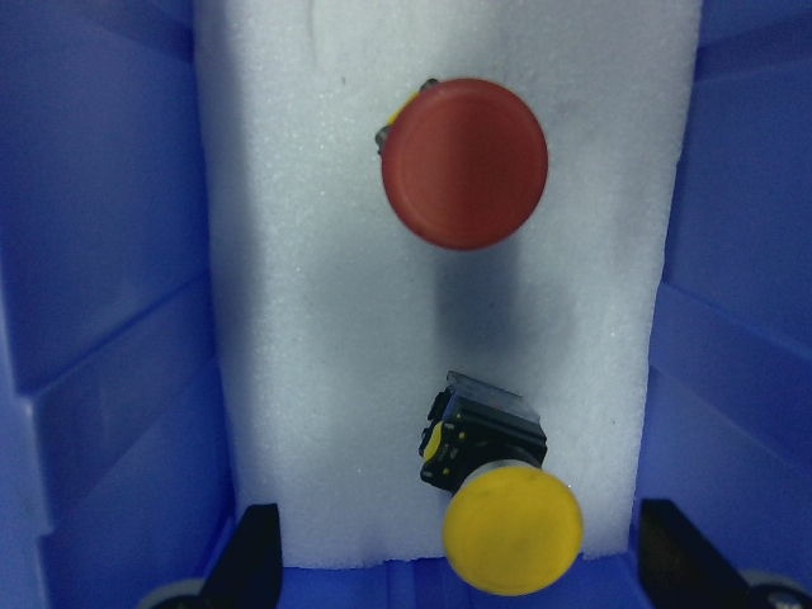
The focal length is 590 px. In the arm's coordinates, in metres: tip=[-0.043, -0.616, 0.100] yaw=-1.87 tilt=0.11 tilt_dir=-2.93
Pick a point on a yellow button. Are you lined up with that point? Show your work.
Yellow button: at (511, 528)
Going straight down, the gripper lands at: (455, 517)
Gap right in the picture ≈ 0.015 m
Gap up in the picture ≈ -0.001 m
Picture right, in the arm's axes = (cos(yaw), sin(yaw)) = (cos(-1.87), sin(-1.87)) = (-0.295, -0.956)
Picture up, in the arm's axes = (-sin(yaw), cos(yaw)) = (0.956, -0.295)
Move = gap right × picture right + gap up × picture up = 0.015 × (-0.295, -0.956) + (-0.001) × (0.956, -0.295) = (-0.005, -0.014) m
Goal = tip + move = (-0.043, -0.616) + (-0.005, -0.014) = (-0.048, -0.630) m
Distance to move = √((-0.005)² + (-0.014)²) = 0.015 m
Lined up (within 0.02 m)? 0.015 < 0.02, so yes
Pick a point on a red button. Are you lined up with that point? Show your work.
Red button: at (466, 163)
Going straight down, the gripper lands at: (455, 517)
Gap right in the picture ≈ 0.001 m
Gap up in the picture ≈ 0.094 m
Picture right, in the arm's axes = (cos(yaw), sin(yaw)) = (cos(-1.87), sin(-1.87)) = (-0.295, -0.956)
Picture up, in the arm's axes = (-sin(yaw), cos(yaw)) = (0.956, -0.295)
Move = gap right × picture right + gap up × picture up = 0.001 × (-0.295, -0.956) + 0.094 × (0.956, -0.295) = (0.090, -0.029) m
Goal = tip + move = (-0.043, -0.616) + (0.090, -0.029) = (0.047, -0.645) m
Distance to move = √(0.090² + (-0.029)²) = 0.095 m
Lined up (within 0.02 m)? 0.095 ≥ 0.02, so no
